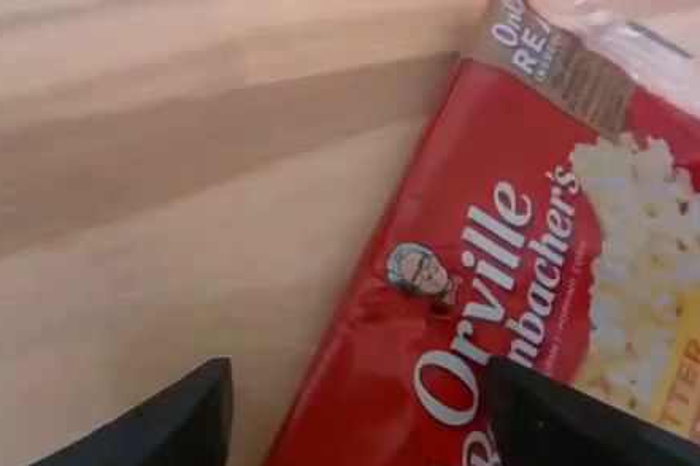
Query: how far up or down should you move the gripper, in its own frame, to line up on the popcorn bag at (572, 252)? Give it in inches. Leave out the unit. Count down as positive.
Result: -0.9
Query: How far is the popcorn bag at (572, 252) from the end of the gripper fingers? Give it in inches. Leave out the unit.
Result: 2.2
